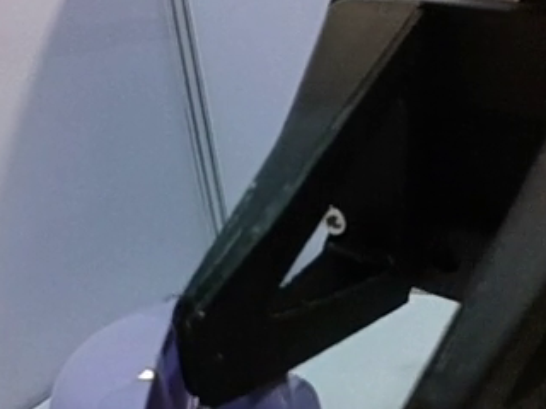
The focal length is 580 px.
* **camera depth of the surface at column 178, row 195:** 106cm
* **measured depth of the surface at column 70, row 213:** 83cm
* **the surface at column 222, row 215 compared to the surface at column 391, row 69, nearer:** the surface at column 391, row 69
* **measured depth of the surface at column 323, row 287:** 10cm
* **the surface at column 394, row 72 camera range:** 10cm
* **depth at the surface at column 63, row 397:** 7cm
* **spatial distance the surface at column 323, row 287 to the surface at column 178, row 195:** 97cm
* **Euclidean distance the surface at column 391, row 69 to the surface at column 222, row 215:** 106cm
